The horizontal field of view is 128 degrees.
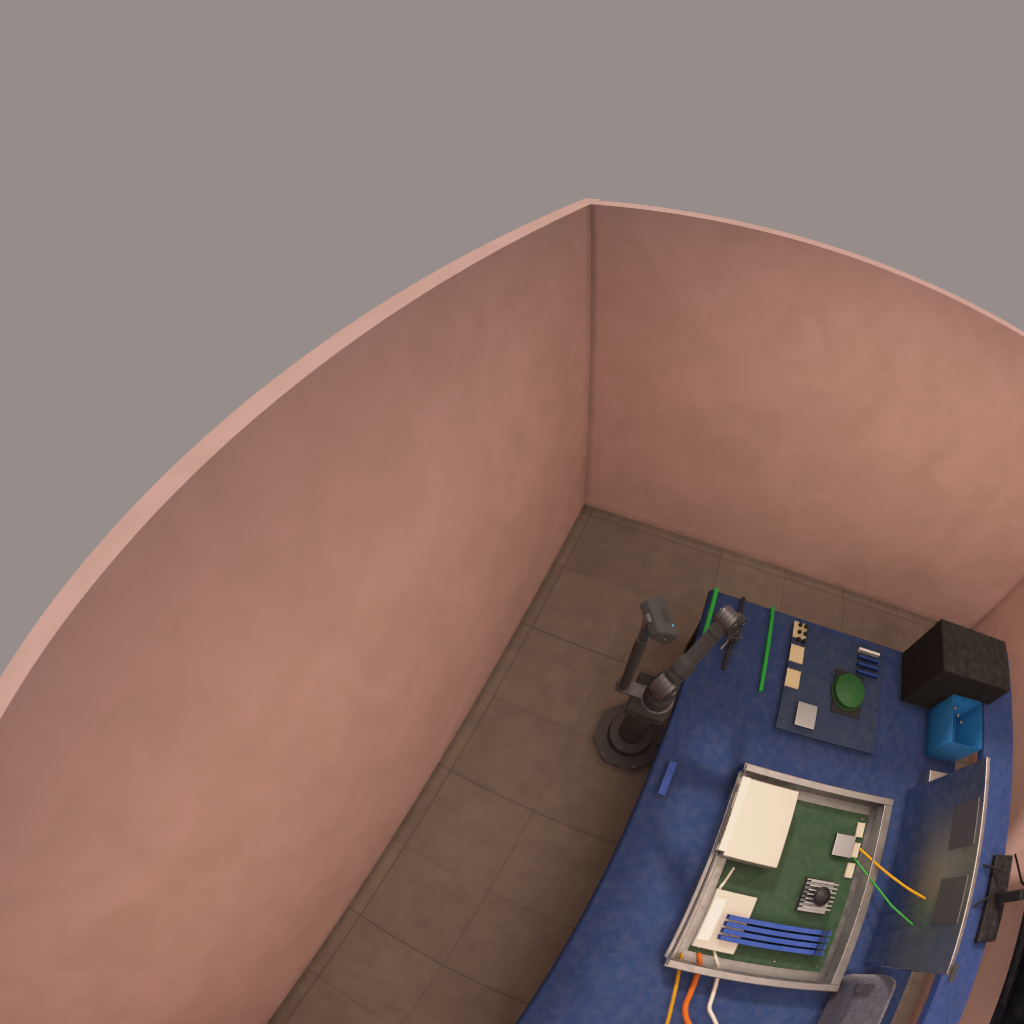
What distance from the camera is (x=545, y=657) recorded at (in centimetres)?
313.3

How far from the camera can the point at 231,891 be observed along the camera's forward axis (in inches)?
41.64

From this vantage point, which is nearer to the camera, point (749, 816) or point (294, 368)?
point (294, 368)

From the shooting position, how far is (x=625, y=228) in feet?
7.245

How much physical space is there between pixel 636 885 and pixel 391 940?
1.613 metres

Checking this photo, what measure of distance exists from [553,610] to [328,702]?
2173 mm

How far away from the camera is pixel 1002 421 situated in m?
1.598

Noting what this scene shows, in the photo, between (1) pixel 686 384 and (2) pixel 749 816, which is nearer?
(2) pixel 749 816

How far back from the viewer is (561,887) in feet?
6.760

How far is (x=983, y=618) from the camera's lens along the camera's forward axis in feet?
7.996

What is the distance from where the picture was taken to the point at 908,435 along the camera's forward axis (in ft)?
6.877

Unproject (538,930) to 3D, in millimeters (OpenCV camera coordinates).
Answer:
(155, 2447, 1878)

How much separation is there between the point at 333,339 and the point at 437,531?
35.94 inches

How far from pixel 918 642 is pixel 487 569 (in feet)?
8.701

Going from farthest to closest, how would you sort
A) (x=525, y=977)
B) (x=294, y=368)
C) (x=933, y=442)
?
(x=933, y=442) → (x=525, y=977) → (x=294, y=368)

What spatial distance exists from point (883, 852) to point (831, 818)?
45.3 centimetres

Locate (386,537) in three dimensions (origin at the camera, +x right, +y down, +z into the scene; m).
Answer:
(-0.428, 0.087, 1.517)

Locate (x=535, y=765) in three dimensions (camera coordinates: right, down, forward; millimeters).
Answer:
(150, 1622, 2616)

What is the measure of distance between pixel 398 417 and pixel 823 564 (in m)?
3.499

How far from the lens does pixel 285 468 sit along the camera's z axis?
1.030 meters

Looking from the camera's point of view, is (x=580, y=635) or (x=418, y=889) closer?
(x=418, y=889)

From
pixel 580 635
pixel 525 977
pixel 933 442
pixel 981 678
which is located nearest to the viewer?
pixel 981 678

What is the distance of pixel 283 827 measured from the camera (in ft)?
4.313
